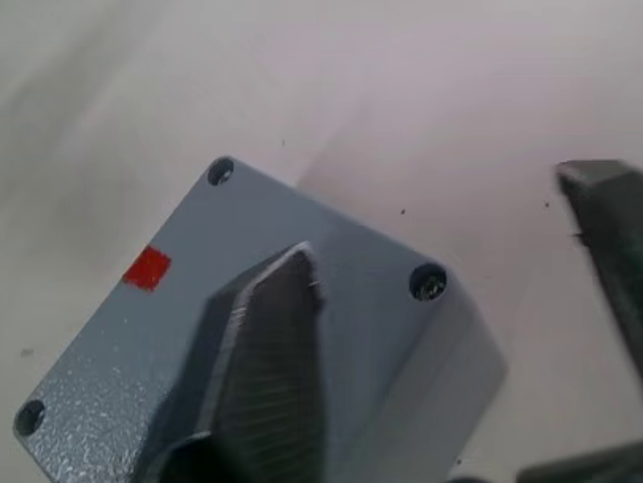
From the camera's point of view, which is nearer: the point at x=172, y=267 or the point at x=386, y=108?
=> the point at x=172, y=267
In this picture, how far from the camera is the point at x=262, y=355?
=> approximately 85 mm
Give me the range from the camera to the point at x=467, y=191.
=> approximately 169 mm
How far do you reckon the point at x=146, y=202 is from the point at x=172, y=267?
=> approximately 96 mm
